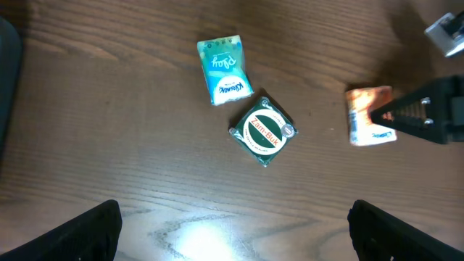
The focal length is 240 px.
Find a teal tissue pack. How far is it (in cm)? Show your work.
Position in the image: (221, 50)
Opposite edges: (217, 38), (233, 100)
Span in the image = sqrt((233 - 217)^2 + (100 - 38)^2) = 64 px
True span ≈ 7.4 cm
Depth = focal length * true span / span in the image = 240 * 7.4 / 64 = 27.8 cm
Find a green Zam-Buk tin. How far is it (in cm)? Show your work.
Position in the image: (263, 131)
Opposite edges: (246, 149), (281, 113)
Span in the image = sqrt((281 - 246)^2 + (149 - 113)^2) = 50 px
True span ≈ 6.2 cm
Depth = focal length * true span / span in the image = 240 * 6.2 / 50 = 29.8 cm
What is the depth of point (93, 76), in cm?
28.8
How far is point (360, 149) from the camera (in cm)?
33.2
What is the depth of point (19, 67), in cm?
27.8
